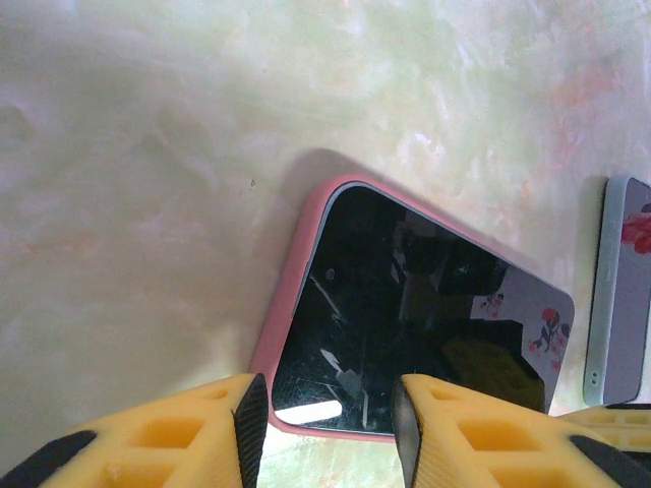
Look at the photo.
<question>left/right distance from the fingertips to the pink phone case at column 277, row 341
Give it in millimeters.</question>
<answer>Left by 14 millimeters</answer>
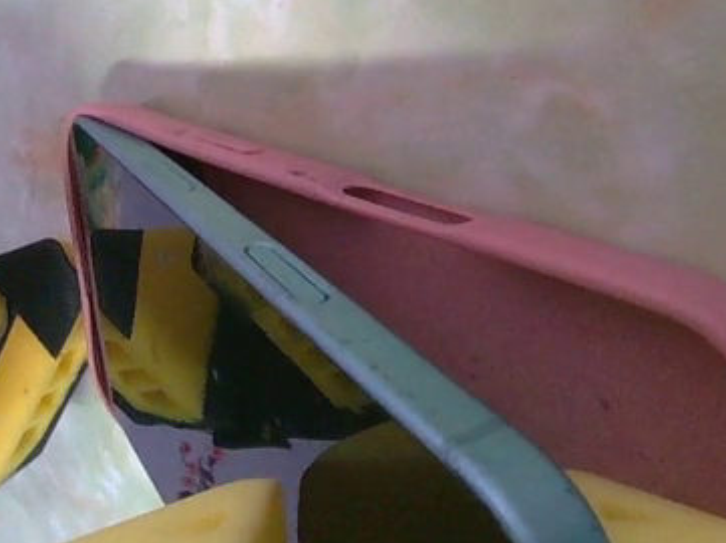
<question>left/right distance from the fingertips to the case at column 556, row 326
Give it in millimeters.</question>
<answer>Right by 18 millimeters</answer>
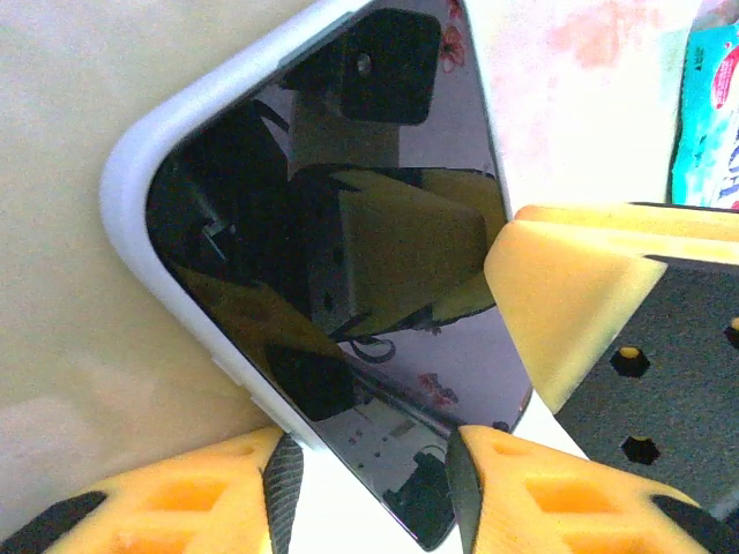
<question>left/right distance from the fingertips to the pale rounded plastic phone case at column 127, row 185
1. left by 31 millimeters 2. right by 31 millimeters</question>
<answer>1. left by 31 millimeters</answer>
